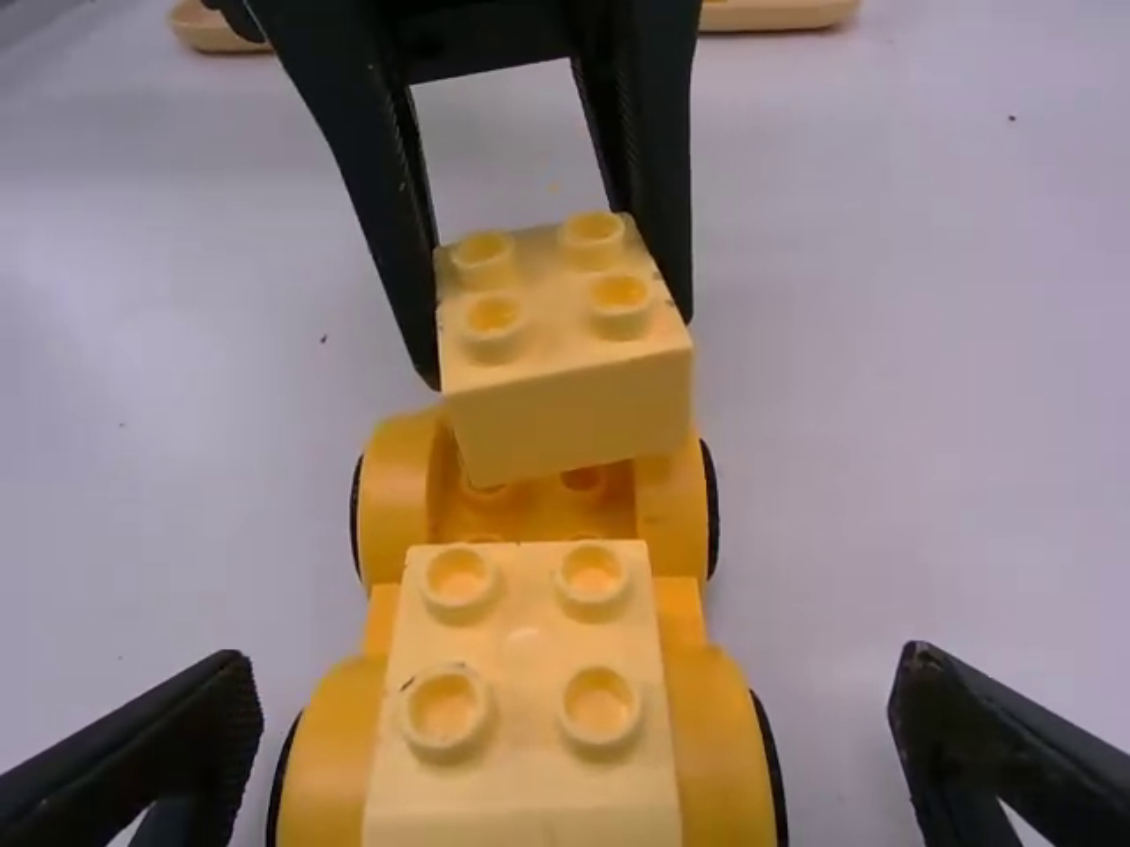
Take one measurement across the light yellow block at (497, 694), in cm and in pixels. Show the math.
True span ≈ 3.1 cm
Opposite edges: (384, 694), (664, 694)
Span in the image = 664 - 384 = 280 px
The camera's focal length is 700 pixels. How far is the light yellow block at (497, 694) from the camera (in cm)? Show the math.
Depth = focal length * true span / span in the image = 700 * 3.1 / 280 = 7.8 cm
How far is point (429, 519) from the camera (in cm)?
10.9
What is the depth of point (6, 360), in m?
0.184
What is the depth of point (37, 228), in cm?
23.6
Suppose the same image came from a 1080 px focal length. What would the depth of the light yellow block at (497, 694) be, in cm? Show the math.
Depth = focal length * true span / span in the image = 1080 * 3.1 / 280 = 12.0 cm
